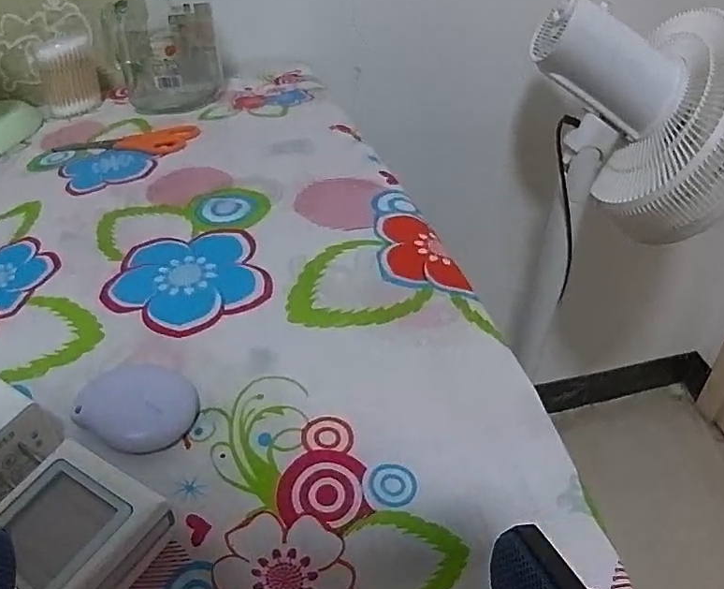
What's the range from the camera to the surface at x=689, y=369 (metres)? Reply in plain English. Its depth is about 1.180 m.
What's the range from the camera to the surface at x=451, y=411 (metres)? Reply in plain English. Its depth is about 0.199 m.
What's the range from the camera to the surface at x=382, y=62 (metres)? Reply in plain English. Its depth is about 0.633 m.
